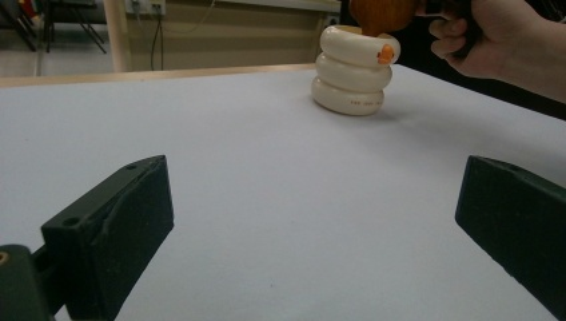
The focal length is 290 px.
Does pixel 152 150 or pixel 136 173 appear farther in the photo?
pixel 152 150

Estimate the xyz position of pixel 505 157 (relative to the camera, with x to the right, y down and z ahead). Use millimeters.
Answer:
(269, -4, 348)

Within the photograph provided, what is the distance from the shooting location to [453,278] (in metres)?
0.183

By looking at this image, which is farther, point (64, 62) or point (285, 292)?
point (64, 62)

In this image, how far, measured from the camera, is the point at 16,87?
32.5cm

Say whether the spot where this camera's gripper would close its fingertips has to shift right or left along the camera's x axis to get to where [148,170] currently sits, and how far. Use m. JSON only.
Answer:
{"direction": "left", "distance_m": 0.046}

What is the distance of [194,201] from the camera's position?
21.2cm

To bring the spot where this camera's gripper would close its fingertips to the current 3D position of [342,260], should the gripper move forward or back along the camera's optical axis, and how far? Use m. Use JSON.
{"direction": "forward", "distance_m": 0.073}

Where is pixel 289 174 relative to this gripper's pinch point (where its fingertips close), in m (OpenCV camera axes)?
(-0.005, 0.010, 0.144)

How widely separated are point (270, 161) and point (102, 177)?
136 mm

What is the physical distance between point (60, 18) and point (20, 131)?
3420mm

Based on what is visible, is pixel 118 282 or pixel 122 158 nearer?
pixel 118 282

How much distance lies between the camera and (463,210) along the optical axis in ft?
0.316

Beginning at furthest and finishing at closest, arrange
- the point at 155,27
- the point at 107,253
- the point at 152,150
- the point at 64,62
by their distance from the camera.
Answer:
1. the point at 64,62
2. the point at 155,27
3. the point at 152,150
4. the point at 107,253

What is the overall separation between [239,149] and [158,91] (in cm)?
17.0

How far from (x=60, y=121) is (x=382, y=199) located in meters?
0.310

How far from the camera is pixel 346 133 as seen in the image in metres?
0.346

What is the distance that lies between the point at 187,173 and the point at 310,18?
1834 mm

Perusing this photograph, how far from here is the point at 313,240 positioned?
19.5 centimetres

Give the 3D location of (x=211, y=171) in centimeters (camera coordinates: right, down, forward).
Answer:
(-6.0, 0.9, 24.5)

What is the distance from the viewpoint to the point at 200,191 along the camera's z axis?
0.221 m

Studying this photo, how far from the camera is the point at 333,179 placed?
25.9 cm

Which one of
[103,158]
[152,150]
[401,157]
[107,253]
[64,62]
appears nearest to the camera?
[107,253]

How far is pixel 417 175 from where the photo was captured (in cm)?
28.5

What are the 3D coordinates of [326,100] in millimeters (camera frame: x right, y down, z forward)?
(58, -80, 388)

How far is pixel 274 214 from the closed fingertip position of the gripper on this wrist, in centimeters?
10.7

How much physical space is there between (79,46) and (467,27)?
3454mm
